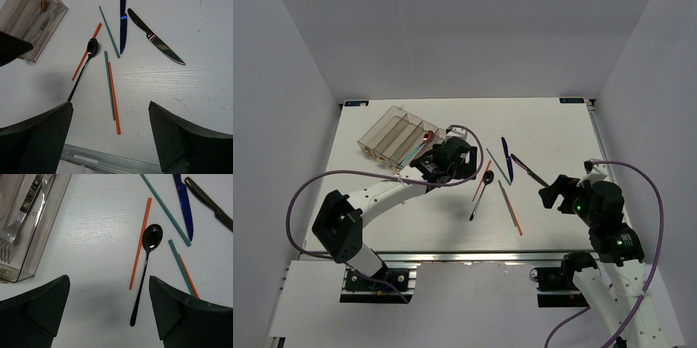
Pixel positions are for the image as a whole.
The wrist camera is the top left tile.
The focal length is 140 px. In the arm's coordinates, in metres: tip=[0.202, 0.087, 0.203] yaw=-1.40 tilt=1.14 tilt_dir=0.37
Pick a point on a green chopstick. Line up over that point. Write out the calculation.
Green chopstick: pixel (109, 83)
Going straight down, the gripper lands at: (146, 113)
Offset right in the image ≈ -0.092 m
Offset up in the image ≈ 0.076 m
Image right, in the arm's axes = (cos(yaw), sin(yaw)) = (cos(-1.40), sin(-1.40)) = (0.170, -0.985)
Image up, in the arm's axes = (-sin(yaw), cos(yaw)) = (0.985, 0.170)
Move = offset right × image right + offset up × image up = -0.092 × (0.170, -0.985) + 0.076 × (0.985, 0.170) = (0.059, 0.104) m
Target = tip + move = (0.202, 0.087) + (0.059, 0.104) = (0.261, 0.191) m
Distance to move = √(0.059² + 0.104²) = 0.120 m
Lined up to begin with (within 0.02 m)? 0.120 ≥ 0.02, so no
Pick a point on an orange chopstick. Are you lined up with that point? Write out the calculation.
Orange chopstick: pixel (82, 61)
Going straight down, the gripper lands at: (146, 113)
Offset right in the image ≈ -0.183 m
Offset up in the image ≈ 0.152 m
Image right, in the arm's axes = (cos(yaw), sin(yaw)) = (cos(-1.40), sin(-1.40)) = (0.170, -0.985)
Image up, in the arm's axes = (-sin(yaw), cos(yaw)) = (0.985, 0.170)
Move = offset right × image right + offset up × image up = -0.183 × (0.170, -0.985) + 0.152 × (0.985, 0.170) = (0.119, 0.206) m
Target = tip + move = (0.202, 0.087) + (0.119, 0.206) = (0.321, 0.293) m
Distance to move = √(0.119² + 0.206²) = 0.238 m
Lined up (within 0.02 m)? 0.238 ≥ 0.02, so no
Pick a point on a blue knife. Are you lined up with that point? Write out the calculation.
Blue knife: pixel (123, 29)
Going straight down, the gripper lands at: (146, 113)
Offset right in the image ≈ -0.050 m
Offset up in the image ≈ 0.222 m
Image right, in the arm's axes = (cos(yaw), sin(yaw)) = (cos(-1.40), sin(-1.40)) = (0.170, -0.985)
Image up, in the arm's axes = (-sin(yaw), cos(yaw)) = (0.985, 0.170)
Move = offset right × image right + offset up × image up = -0.050 × (0.170, -0.985) + 0.222 × (0.985, 0.170) = (0.210, 0.087) m
Target = tip + move = (0.202, 0.087) + (0.210, 0.087) = (0.412, 0.174) m
Distance to move = √(0.210² + 0.087²) = 0.227 m
Lined up (within 0.02 m)? 0.227 ≥ 0.02, so no
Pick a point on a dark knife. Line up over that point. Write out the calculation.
Dark knife: pixel (154, 36)
Going straight down, the gripper lands at: (146, 113)
Offset right in the image ≈ 0.028 m
Offset up in the image ≈ 0.181 m
Image right, in the arm's axes = (cos(yaw), sin(yaw)) = (cos(-1.40), sin(-1.40)) = (0.170, -0.985)
Image up, in the arm's axes = (-sin(yaw), cos(yaw)) = (0.985, 0.170)
Move = offset right × image right + offset up × image up = 0.028 × (0.170, -0.985) + 0.181 × (0.985, 0.170) = (0.183, 0.003) m
Target = tip + move = (0.202, 0.087) + (0.183, 0.003) = (0.385, 0.090) m
Distance to move = √(0.183² + 0.003²) = 0.183 m
Lined up to begin with (within 0.02 m)? 0.183 ≥ 0.02, so no
